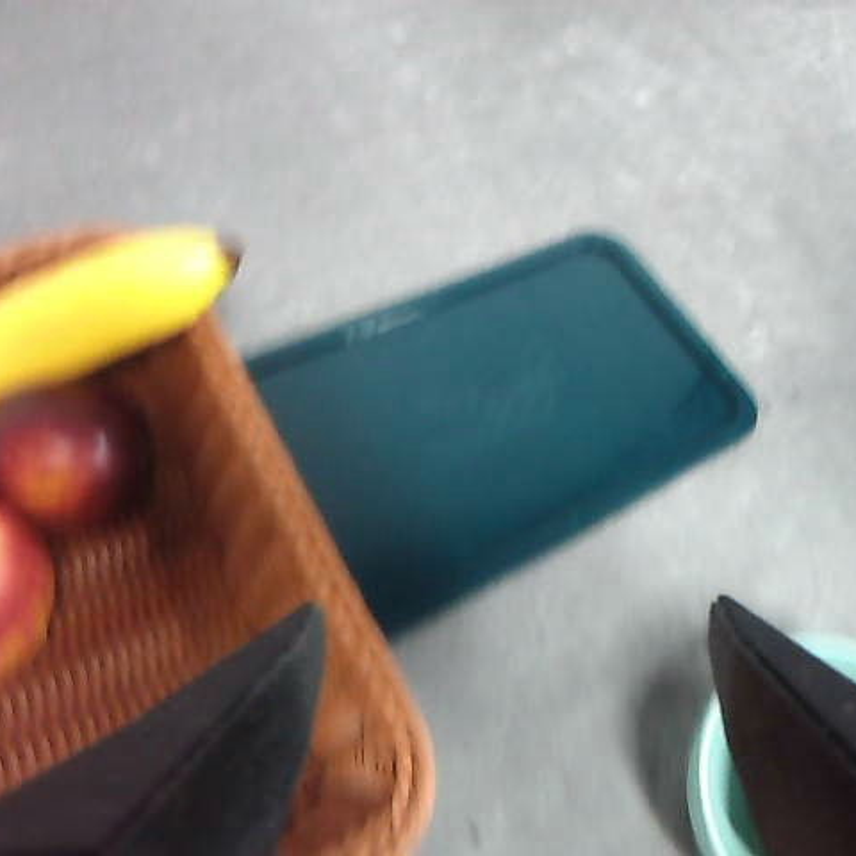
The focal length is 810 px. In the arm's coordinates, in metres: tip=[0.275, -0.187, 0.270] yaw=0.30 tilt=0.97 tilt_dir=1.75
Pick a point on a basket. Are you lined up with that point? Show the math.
Basket: pixel (182, 580)
Spot straight below the gripper: (430, 823)
Error right in the image: about -0.109 m
Error up in the image: about 0.098 m
Image right, in the arm's axes = (cos(yaw), sin(yaw)) = (cos(0.30), sin(0.30)) = (0.955, 0.296)
Image up, in the arm's axes = (-sin(yaw), cos(yaw)) = (-0.296, 0.955)
Move = error right * image right + error up * image up = -0.109 * (0.955, 0.296) + 0.098 * (-0.296, 0.955) = (-0.133, 0.061) m
Target = tip + move = (0.275, -0.187) + (-0.133, 0.061) = (0.142, -0.126) m
Distance to move = sqrt((-0.133)^2 + 0.061^2) = 0.146 m
Lined up (within 0.02 m)? 0.146 >= 0.02, so no
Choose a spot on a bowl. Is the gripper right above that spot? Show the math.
Bowl: pixel (717, 810)
Spot straight below the gripper: (430, 823)
Error right in the image: about 0.128 m
Error up in the image: about 0.017 m
Image right, in the arm's axes = (cos(yaw), sin(yaw)) = (cos(0.30), sin(0.30)) = (0.955, 0.296)
Image up, in the arm's axes = (-sin(yaw), cos(yaw)) = (-0.296, 0.955)
Move = error right * image right + error up * image up = 0.128 * (0.955, 0.296) + 0.017 * (-0.296, 0.955) = (0.117, 0.054) m
Target = tip + move = (0.275, -0.187) + (0.117, 0.054) = (0.392, -0.133) m
Distance to move = sqrt(0.117^2 + 0.054^2) = 0.129 m
Lined up (within 0.02 m)? 0.129 >= 0.02, so no
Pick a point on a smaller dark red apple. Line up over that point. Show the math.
Smaller dark red apple: pixel (65, 453)
Spot straight below the gripper: (430, 823)
Error right in the image: about -0.146 m
Error up in the image: about 0.118 m
Image right, in the arm's axes = (cos(yaw), sin(yaw)) = (cos(0.30), sin(0.30)) = (0.955, 0.296)
Image up, in the arm's axes = (-sin(yaw), cos(yaw)) = (-0.296, 0.955)
Move = error right * image right + error up * image up = -0.146 * (0.955, 0.296) + 0.118 * (-0.296, 0.955) = (-0.174, 0.069) m
Target = tip + move = (0.275, -0.187) + (-0.174, 0.069) = (0.101, -0.118) m
Distance to move = sqrt((-0.174)^2 + 0.069^2) = 0.187 m
Already lined up (within 0.02 m)? 0.187 >= 0.02, so no
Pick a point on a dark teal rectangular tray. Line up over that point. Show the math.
Dark teal rectangular tray: pixel (480, 418)
Spot straight below the gripper: (430, 823)
Error right in the image: about 0.017 m
Error up in the image: about 0.201 m
Image right, in the arm's axes = (cos(yaw), sin(yaw)) = (cos(0.30), sin(0.30)) = (0.955, 0.296)
Image up, in the arm's axes = (-sin(yaw), cos(yaw)) = (-0.296, 0.955)
Move = error right * image right + error up * image up = 0.017 * (0.955, 0.296) + 0.201 * (-0.296, 0.955) = (-0.043, 0.197) m
Target = tip + move = (0.275, -0.187) + (-0.043, 0.197) = (0.232, 0.010) m
Distance to move = sqrt((-0.043)^2 + 0.197^2) = 0.202 m
Already lined up (within 0.02 m)? 0.202 >= 0.02, so no
